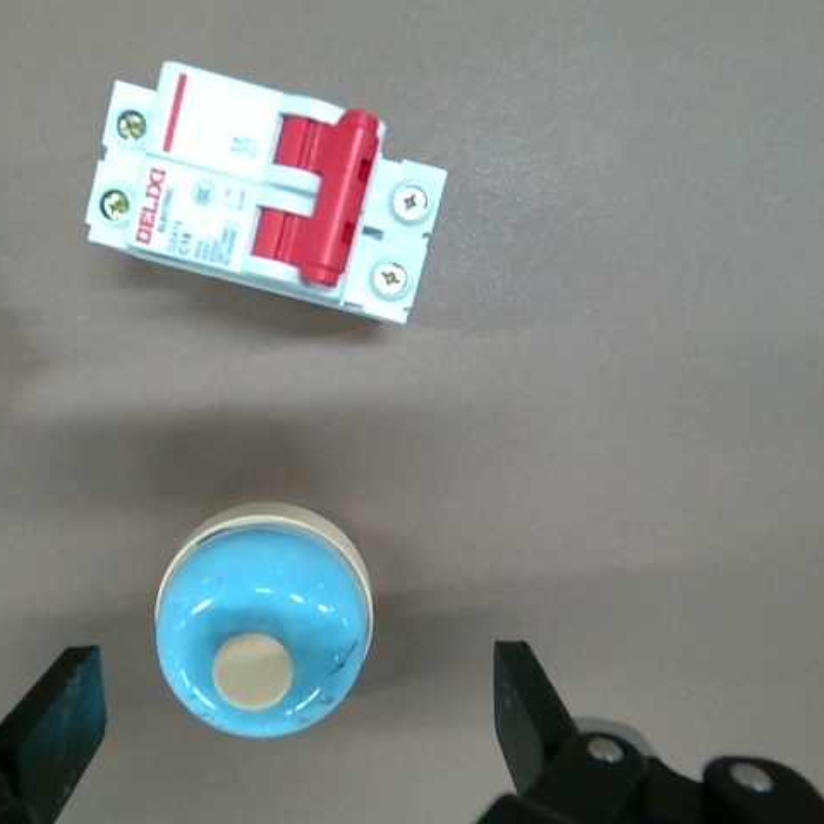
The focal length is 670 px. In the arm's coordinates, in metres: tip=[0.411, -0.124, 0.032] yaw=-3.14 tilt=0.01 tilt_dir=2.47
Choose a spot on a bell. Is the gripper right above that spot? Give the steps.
Bell: pixel (265, 618)
Where the gripper would land: (299, 648)
Offset right in the image ≈ -0.008 m
Offset up in the image ≈ 0.008 m
Image right, in the arm's axes = (cos(yaw), sin(yaw)) = (cos(-3.14), sin(-3.14)) = (-1.000, -0.002)
Image up, in the arm's axes = (-sin(yaw), cos(yaw)) = (0.002, -1.000)
Move = offset right × image right + offset up × image up = -0.008 × (-1.000, -0.002) + 0.008 × (0.002, -1.000) = (0.008, -0.008) m
Goal = tip + move = (0.411, -0.124) + (0.008, -0.008) = (0.419, -0.132) m
Distance to move = √(0.008² + (-0.008)²) = 0.011 m
Lined up (within 0.02 m)? 0.011 < 0.02, so yes
